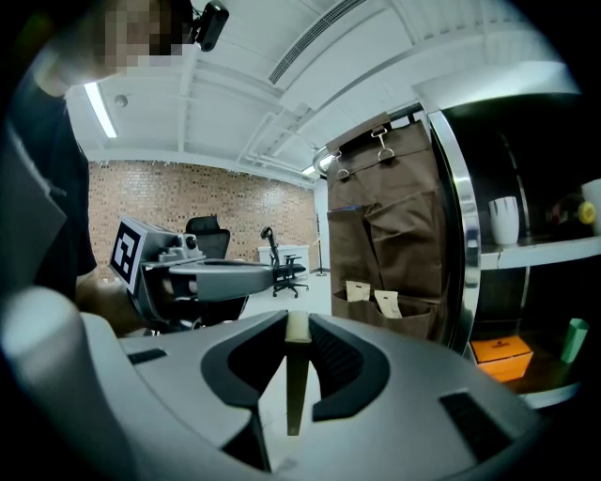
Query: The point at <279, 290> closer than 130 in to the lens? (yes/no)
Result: yes
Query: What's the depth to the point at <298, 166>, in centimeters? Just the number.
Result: 342.4
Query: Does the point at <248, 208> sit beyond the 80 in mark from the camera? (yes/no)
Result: yes
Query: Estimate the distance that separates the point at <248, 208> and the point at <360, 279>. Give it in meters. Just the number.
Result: 3.040
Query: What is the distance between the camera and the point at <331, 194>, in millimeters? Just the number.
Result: 369
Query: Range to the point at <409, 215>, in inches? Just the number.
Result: 6.9
